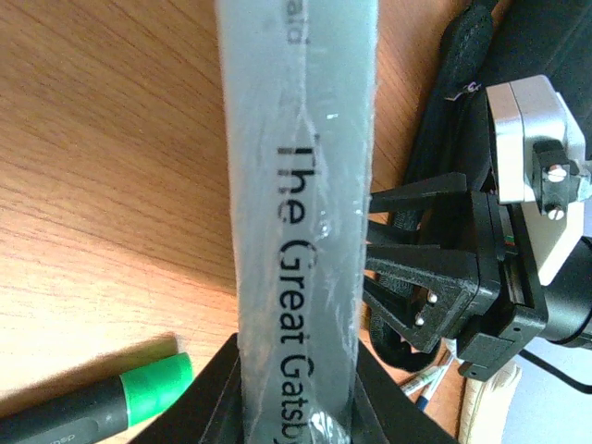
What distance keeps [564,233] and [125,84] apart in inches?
7.36

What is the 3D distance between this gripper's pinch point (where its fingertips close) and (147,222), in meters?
0.094

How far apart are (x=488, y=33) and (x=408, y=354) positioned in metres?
0.252

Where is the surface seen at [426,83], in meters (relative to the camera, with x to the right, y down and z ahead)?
(0.098, -0.102, 0.262)

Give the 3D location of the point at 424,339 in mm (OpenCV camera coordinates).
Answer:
(69, 61, 190)

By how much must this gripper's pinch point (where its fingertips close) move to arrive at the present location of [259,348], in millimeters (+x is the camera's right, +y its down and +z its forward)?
(-7, -10, -25)

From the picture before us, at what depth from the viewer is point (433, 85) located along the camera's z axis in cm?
25.5

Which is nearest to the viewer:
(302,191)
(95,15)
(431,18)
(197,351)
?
(302,191)

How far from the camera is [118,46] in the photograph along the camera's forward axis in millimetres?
130

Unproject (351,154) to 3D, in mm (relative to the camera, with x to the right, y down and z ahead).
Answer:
(10, -12, 61)

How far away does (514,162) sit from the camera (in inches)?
5.62

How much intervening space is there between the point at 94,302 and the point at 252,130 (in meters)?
0.127

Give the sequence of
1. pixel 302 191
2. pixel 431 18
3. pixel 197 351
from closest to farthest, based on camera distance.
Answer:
pixel 302 191 < pixel 197 351 < pixel 431 18

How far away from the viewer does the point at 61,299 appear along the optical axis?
5.58 inches

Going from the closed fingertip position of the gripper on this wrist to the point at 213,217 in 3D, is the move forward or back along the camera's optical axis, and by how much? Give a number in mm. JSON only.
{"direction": "forward", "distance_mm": 81}

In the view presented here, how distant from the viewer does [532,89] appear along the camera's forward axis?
145 millimetres

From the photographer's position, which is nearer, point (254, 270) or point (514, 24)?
point (254, 270)

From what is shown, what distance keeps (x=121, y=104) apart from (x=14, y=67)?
33mm

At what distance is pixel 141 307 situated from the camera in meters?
0.165

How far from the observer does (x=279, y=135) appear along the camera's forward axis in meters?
0.060

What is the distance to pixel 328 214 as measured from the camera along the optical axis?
63 mm

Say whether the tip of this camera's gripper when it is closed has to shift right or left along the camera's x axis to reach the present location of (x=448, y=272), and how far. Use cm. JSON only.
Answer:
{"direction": "right", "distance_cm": 6.9}

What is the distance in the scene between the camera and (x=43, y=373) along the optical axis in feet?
0.476

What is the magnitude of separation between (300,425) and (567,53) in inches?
13.05

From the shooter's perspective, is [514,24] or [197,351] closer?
[197,351]

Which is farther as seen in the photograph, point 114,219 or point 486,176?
point 486,176

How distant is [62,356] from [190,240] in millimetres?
70
